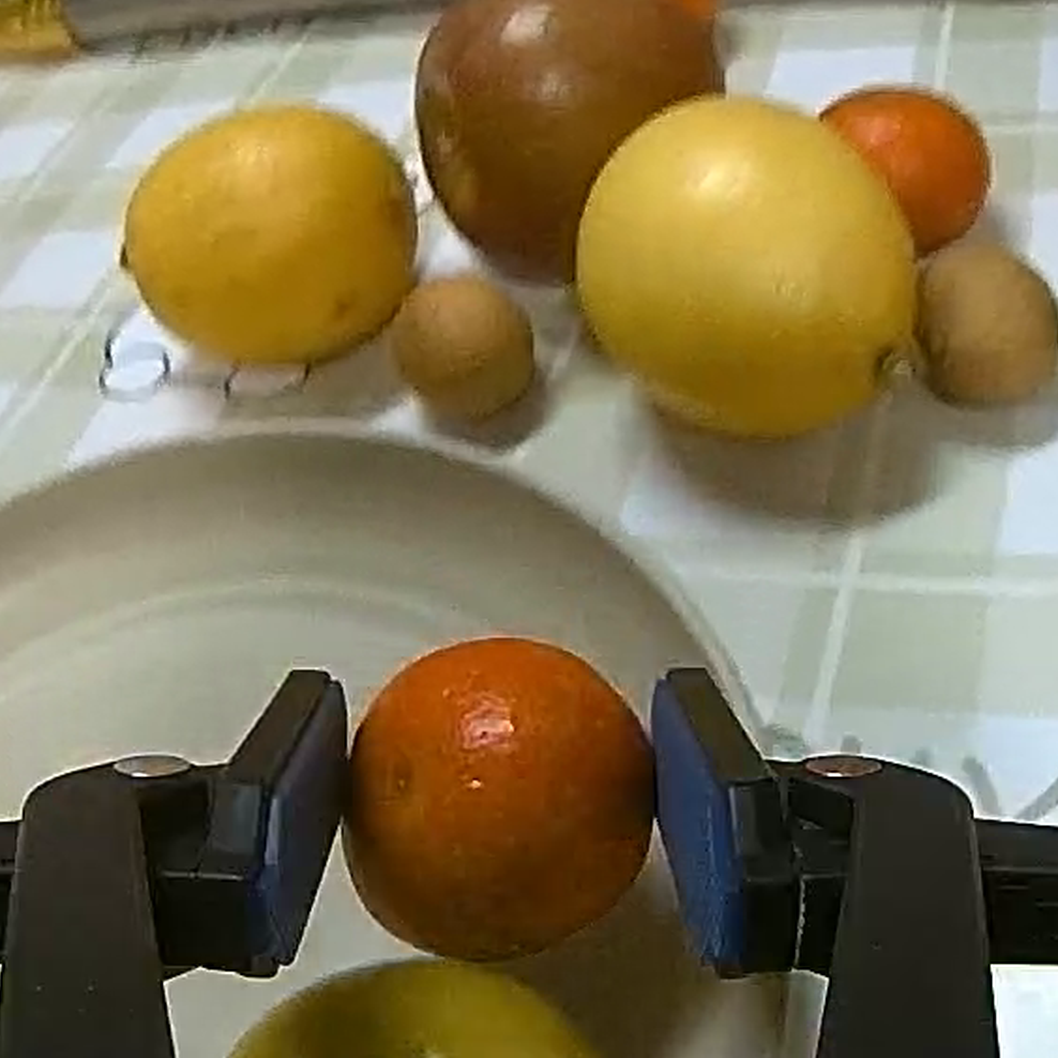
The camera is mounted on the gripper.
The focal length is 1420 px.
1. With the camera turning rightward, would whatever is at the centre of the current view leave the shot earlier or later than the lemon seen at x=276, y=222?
later
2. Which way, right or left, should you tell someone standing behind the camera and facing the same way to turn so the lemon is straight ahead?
left
